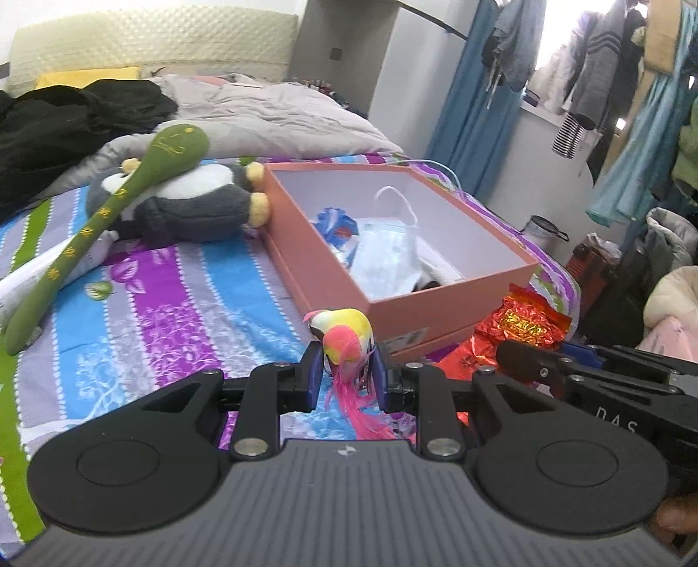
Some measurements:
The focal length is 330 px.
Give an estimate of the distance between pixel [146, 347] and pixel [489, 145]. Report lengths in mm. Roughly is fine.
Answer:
Just about 2443 millimeters.
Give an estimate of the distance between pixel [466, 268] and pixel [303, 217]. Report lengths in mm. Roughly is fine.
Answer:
Just about 320 millimeters.
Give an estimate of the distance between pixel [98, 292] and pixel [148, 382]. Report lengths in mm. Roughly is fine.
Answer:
Just about 169 millimeters.
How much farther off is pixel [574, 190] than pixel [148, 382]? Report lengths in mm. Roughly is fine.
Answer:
by 1552 millimeters
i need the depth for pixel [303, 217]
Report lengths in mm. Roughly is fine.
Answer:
378 millimeters or so.
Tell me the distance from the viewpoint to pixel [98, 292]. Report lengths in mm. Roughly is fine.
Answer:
I'd say 343 millimeters.
